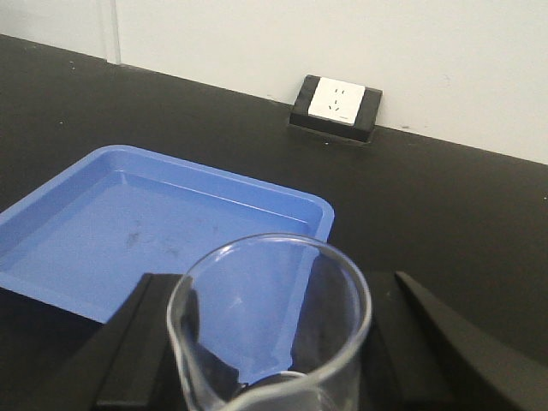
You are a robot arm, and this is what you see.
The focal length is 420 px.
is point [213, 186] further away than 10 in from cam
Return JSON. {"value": true}
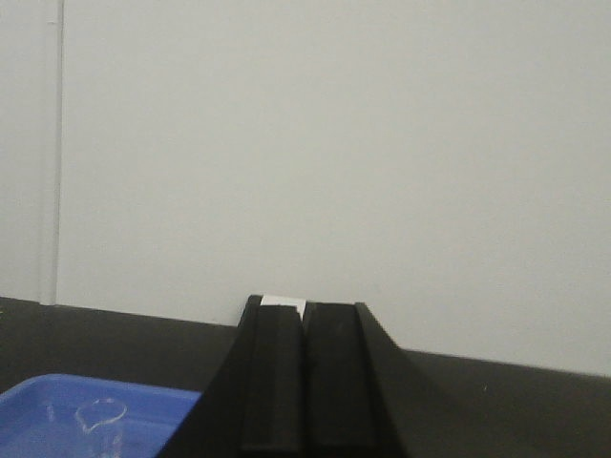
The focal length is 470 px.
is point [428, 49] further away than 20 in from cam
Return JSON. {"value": true}
